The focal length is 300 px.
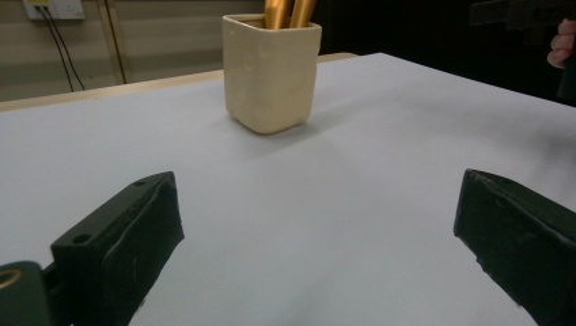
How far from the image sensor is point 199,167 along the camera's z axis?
10.42 inches

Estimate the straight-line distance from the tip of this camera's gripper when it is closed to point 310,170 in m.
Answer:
0.163

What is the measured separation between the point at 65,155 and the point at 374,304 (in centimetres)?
28.1

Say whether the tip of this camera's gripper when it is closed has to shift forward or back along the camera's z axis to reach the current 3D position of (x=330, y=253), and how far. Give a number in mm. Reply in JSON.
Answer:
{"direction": "forward", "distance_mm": 84}

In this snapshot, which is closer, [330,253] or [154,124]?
[330,253]

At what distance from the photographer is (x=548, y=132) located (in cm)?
39.6

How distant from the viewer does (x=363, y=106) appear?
41.4cm

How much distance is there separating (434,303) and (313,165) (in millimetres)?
151

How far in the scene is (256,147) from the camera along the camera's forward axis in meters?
0.302

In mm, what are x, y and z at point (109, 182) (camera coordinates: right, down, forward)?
(-146, 16, 238)

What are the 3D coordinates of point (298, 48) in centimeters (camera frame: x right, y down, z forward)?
(0.9, -11.0, 28.2)

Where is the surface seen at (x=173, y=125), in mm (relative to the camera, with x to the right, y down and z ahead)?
(-127, -42, 325)

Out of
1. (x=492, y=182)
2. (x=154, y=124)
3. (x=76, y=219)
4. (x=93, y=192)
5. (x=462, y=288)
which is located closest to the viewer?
(x=492, y=182)

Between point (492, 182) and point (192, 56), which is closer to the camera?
point (492, 182)

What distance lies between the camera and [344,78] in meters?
0.516

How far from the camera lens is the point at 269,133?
32.2cm

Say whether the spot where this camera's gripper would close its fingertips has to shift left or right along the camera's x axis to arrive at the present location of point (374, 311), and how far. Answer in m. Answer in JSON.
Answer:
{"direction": "right", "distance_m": 0.039}

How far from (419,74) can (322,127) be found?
33.7 cm

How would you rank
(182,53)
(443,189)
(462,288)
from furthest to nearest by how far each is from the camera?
(182,53) > (443,189) > (462,288)

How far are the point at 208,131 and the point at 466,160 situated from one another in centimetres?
28.1

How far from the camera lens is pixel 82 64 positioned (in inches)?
47.77

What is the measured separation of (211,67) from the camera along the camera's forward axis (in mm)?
1641

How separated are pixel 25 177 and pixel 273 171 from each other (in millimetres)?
201

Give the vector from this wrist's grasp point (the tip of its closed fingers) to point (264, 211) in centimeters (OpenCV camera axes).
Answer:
(-2.8, 2.9, 11.2)

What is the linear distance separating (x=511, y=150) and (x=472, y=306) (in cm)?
25.0

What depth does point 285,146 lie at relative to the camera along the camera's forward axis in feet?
1.012

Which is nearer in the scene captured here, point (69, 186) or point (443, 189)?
point (69, 186)
